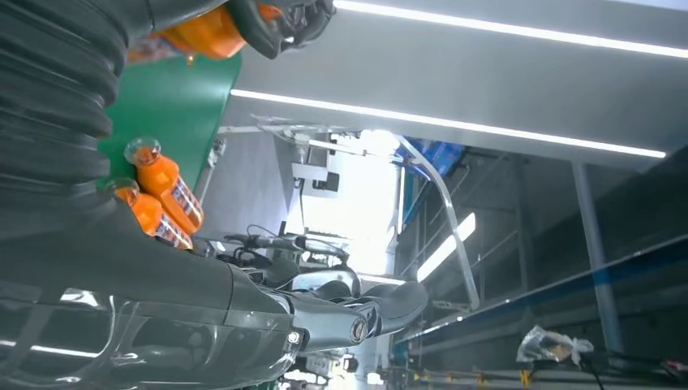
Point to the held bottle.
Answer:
[206, 29]

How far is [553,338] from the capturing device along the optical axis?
1.09 meters
